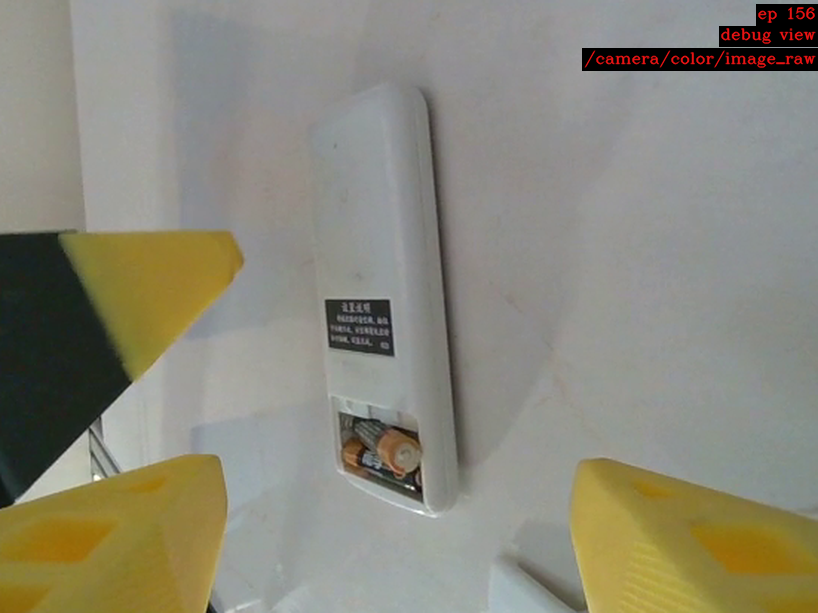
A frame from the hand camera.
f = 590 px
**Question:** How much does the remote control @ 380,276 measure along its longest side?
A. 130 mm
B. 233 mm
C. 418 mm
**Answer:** A.

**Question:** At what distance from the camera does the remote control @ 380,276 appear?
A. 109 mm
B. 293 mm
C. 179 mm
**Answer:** C.

